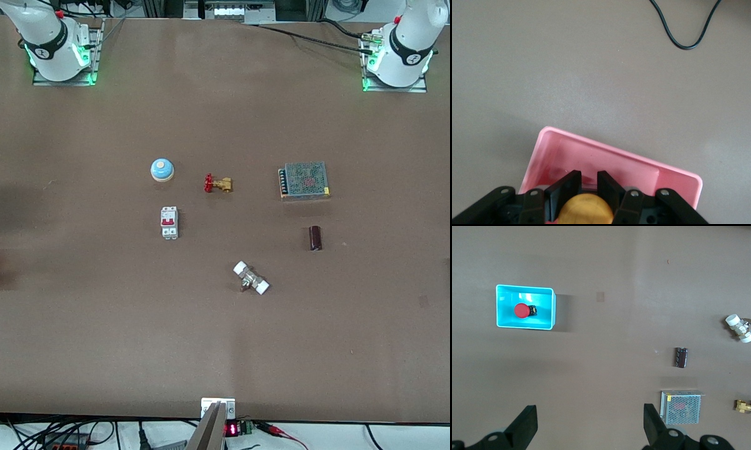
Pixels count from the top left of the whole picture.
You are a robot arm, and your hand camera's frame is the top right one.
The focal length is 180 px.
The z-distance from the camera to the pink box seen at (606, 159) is 22 cm.
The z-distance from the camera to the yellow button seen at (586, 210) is 12 cm.
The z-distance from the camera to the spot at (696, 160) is 23 cm.
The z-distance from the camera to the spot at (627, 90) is 23 cm.
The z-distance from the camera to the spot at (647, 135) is 23 cm.
